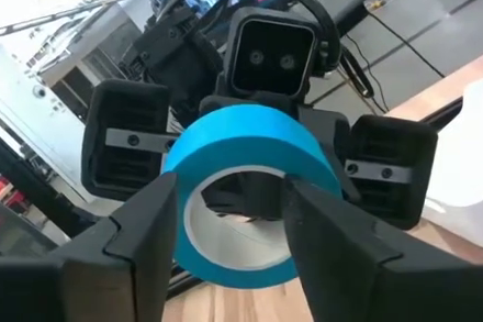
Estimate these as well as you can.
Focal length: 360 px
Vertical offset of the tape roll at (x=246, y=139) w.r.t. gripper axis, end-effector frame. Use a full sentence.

In the end effector frame, the vertical misalignment between the approach axis and the tape roll at (x=246, y=139) is 1.7 cm up.

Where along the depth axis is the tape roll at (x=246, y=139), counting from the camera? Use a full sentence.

The tape roll at (x=246, y=139) appears at a camera distance of 10.1 cm.

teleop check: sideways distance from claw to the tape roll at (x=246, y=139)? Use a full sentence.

The lateral offset of the tape roll at (x=246, y=139) from the gripper fingertips is 0.3 cm to the right.

